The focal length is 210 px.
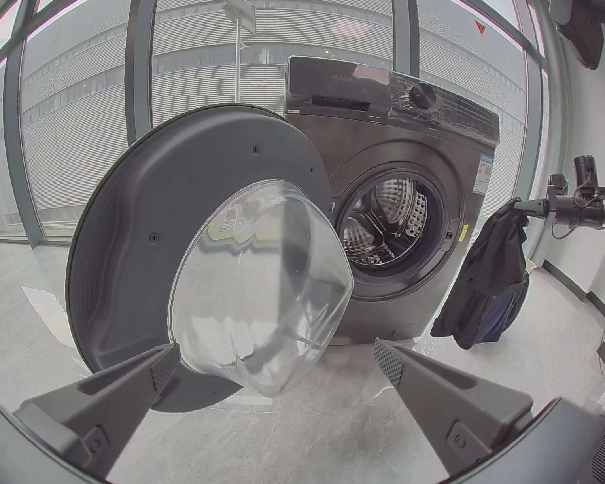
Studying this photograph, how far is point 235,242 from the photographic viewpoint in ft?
0.666

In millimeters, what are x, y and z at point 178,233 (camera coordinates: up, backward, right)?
(7, -148, -100)

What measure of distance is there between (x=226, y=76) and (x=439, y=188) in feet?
3.726

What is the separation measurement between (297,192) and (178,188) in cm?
17.9

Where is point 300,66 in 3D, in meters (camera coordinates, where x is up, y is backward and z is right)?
(0.343, -0.327, 0.008)

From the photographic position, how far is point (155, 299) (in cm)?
14.2

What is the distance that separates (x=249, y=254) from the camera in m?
0.219

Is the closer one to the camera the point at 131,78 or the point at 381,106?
the point at 381,106

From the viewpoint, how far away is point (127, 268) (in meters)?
0.115

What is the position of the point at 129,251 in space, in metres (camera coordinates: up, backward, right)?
(-0.007, -0.115, -0.122)

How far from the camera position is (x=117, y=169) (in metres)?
0.106

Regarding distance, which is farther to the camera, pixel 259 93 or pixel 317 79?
pixel 259 93

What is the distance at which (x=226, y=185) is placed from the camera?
0.177m

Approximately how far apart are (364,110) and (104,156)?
142.1 centimetres

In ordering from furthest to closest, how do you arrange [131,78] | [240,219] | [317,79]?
[131,78]
[317,79]
[240,219]

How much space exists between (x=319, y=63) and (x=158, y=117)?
3.606ft

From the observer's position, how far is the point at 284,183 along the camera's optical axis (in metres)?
0.258

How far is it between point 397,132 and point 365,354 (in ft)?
2.358

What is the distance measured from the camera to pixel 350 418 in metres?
0.485

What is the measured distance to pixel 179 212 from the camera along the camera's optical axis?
5.64 inches

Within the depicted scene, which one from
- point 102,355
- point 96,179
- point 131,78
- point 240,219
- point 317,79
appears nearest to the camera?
point 102,355

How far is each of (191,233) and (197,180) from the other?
0.046 m

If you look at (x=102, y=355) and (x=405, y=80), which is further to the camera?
(x=405, y=80)
